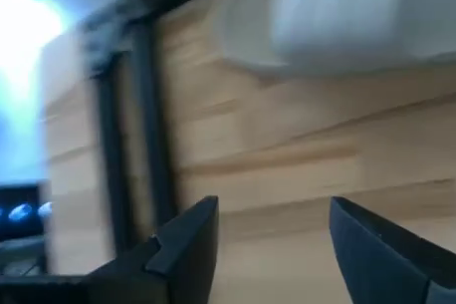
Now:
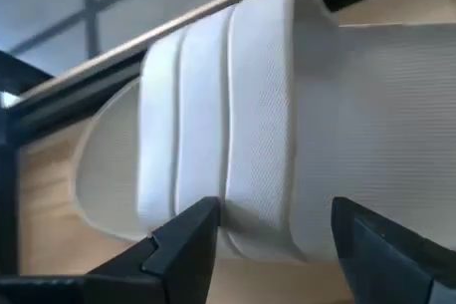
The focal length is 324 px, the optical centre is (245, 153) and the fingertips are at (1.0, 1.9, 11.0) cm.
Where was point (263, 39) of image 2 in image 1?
out of view
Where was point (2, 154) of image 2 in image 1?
[147, 21]
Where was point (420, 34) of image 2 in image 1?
out of view
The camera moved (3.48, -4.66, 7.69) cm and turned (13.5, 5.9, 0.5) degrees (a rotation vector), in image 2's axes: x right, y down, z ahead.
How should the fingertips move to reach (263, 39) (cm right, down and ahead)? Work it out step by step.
Same point in image 1: out of view, so can't triangulate
Estimated depth ≈ 11.3 cm
Right of the camera = (x - centre x) * depth / focal length = (263 - 245) * 11.3 / 324 = 0.6 cm
Down from the camera = (y - centre y) * depth / focal length = (39 - 153) * 11.3 / 324 = -4.0 cm
Offset = (right, down, depth) - fingertips = (0.6, -4.0, 11.3) - (1.0, 1.9, 11.0) = (-0.4, -5.9, 0.3) cm
If I closed now, would that point be between the fingertips? no
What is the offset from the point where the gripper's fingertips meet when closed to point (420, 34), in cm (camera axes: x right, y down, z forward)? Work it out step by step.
Same point in image 1: out of view, so can't triangulate
Estimated depth ≈ 14.6 cm
Right of the camera = (x - centre x) * depth / focal length = (420 - 245) * 14.6 / 324 = 7.9 cm
Down from the camera = (y - centre y) * depth / focal length = (34 - 153) * 14.6 / 324 = -5.4 cm
Offset = (right, down, depth) - fingertips = (7.9, -5.4, 14.6) - (1.0, 1.9, 11.0) = (6.9, -7.3, 3.6) cm
If I closed now, would that point be between the fingertips? no
